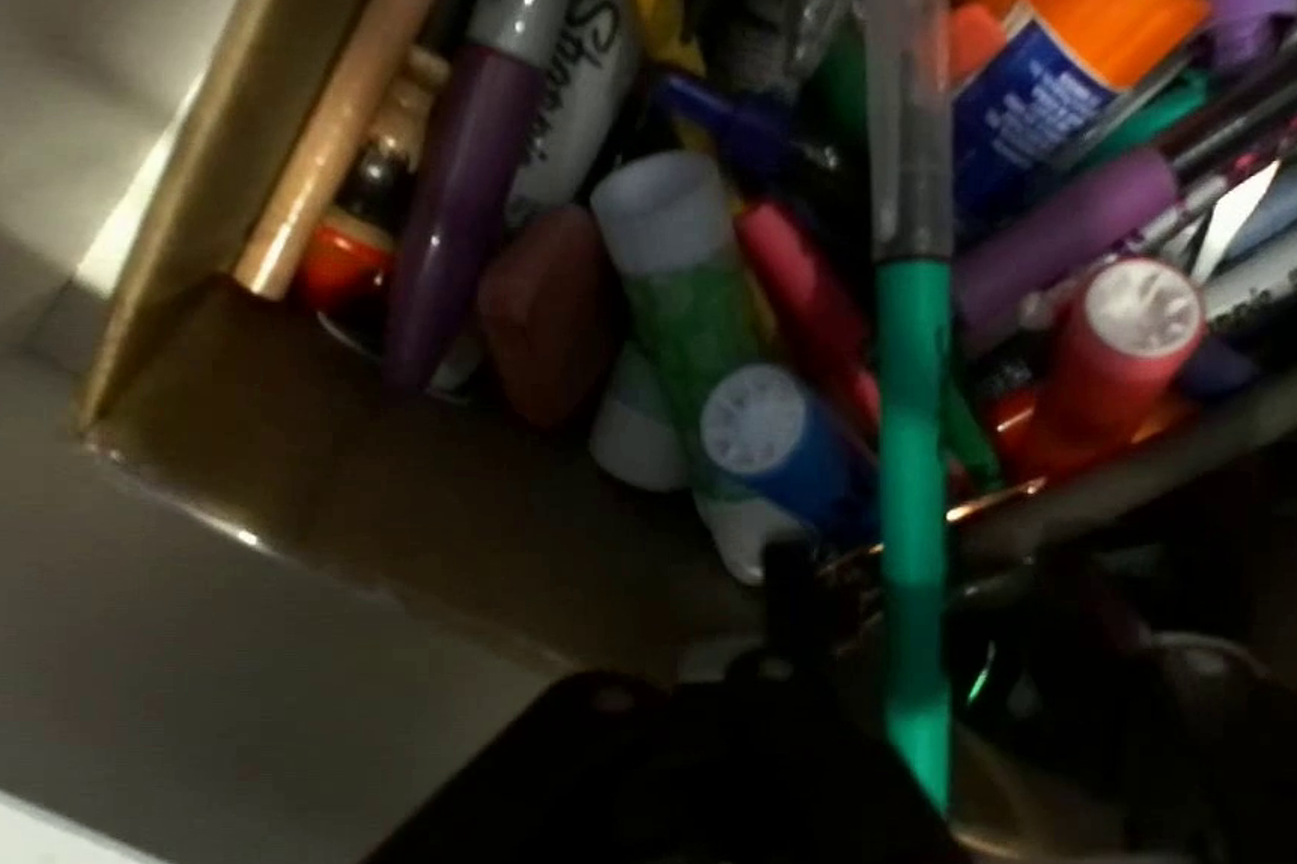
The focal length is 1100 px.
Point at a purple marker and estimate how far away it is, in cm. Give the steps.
Location: (486, 106)
Endpoints: (424, 150), (512, 178)
Span in pixels = √((512 − 424)² + (178 − 150)²) = 92 px
Actual span ≈ 1.3 cm
Distance = focal length × actual span / span in pixels = 1100 × 1.3 / 92 = 15.5 cm
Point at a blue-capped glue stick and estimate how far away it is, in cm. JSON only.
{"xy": [781, 449], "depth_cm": 15.9}
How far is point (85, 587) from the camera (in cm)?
17.4
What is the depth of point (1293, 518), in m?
0.21
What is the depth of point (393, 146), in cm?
16.4
